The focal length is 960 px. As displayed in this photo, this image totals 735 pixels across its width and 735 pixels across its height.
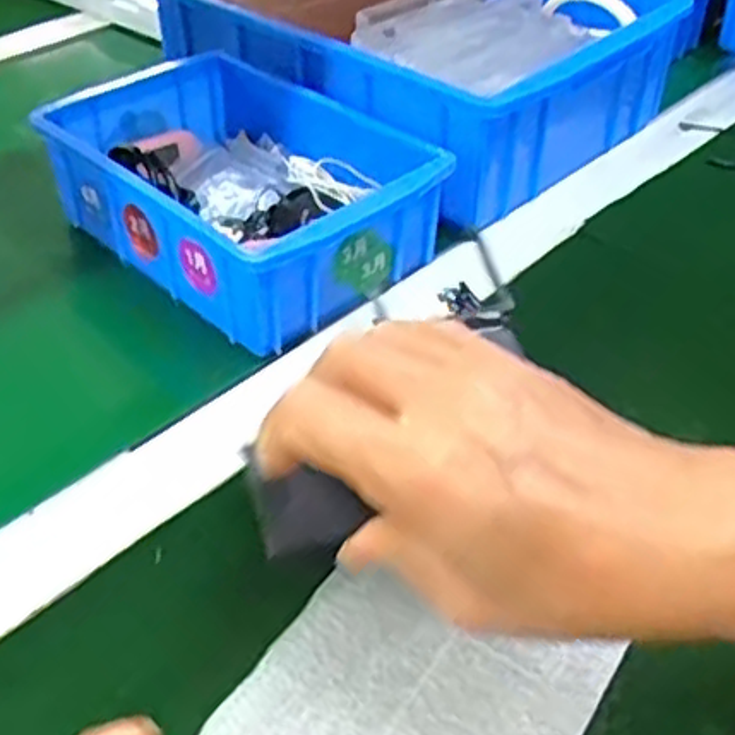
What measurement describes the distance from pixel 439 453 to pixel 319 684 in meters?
0.114

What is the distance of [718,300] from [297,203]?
0.720 feet

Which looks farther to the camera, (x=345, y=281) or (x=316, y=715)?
(x=345, y=281)

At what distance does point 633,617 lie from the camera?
247mm

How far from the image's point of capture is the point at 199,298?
18.17 inches

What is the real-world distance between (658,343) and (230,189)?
0.789ft

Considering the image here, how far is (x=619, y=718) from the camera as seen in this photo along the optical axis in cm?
31.5

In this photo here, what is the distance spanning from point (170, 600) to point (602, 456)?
168 millimetres

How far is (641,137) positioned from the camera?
2.011 feet

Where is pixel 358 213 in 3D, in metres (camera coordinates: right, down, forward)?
(-0.004, -0.070, 0.433)

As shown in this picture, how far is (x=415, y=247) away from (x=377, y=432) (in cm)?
25.4

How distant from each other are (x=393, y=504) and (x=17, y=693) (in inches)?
6.11

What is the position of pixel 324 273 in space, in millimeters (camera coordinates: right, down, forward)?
(-20, -43, 439)

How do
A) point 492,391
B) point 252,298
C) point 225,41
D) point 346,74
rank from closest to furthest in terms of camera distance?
point 492,391 → point 252,298 → point 346,74 → point 225,41

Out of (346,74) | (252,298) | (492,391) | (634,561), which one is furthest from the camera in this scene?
(346,74)

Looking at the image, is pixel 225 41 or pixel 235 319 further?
pixel 225 41

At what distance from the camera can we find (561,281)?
0.500 meters

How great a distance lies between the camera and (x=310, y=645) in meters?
0.332

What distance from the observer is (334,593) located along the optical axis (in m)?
0.350

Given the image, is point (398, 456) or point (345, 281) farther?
point (345, 281)

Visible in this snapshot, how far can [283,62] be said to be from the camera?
55.9cm

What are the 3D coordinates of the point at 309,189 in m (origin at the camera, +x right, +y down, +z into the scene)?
(-0.032, -0.098, 0.520)

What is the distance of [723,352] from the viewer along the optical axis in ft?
1.563
